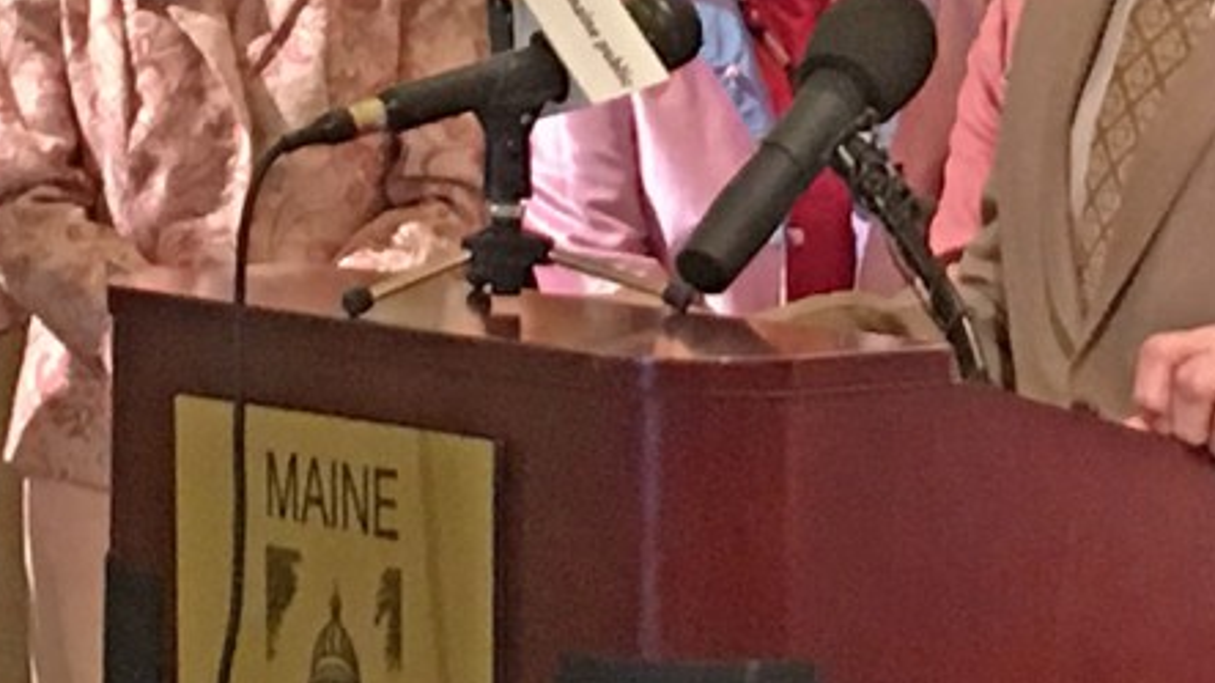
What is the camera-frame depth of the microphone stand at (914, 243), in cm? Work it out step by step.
Edges: (846, 139), (999, 384)
Physical size across the view ≈ 14.1 cm
Apparent size = √((999 - 846)² + (384 - 139)²) = 289 px
Focal length ≈ 4200 px
Depth = focal length · physical size / apparent size = 4200 · 14.1 / 289 = 204.9 cm
